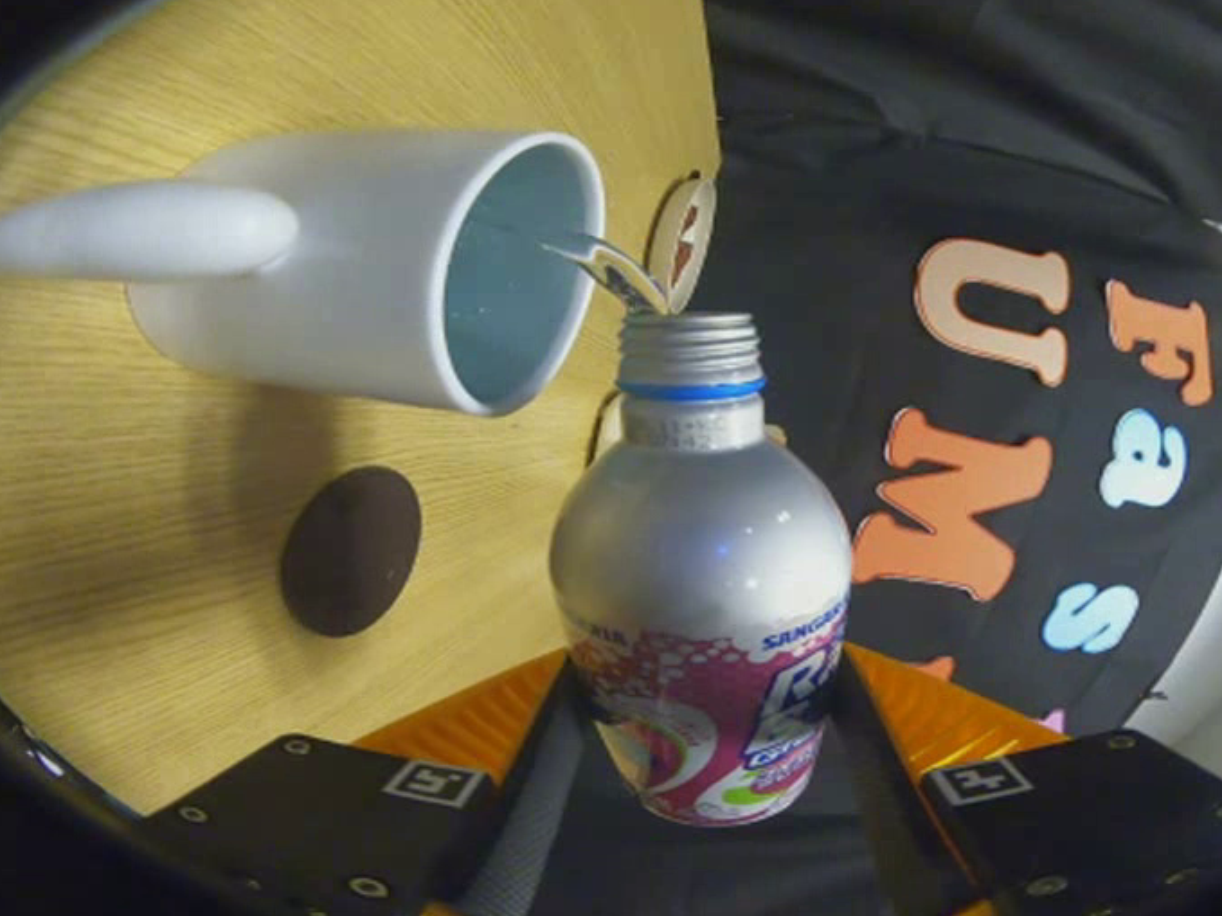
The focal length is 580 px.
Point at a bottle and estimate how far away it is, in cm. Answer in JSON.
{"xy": [702, 587], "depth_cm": 10.1}
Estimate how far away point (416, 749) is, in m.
0.084
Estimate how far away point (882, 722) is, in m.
0.099
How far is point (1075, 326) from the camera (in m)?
0.730
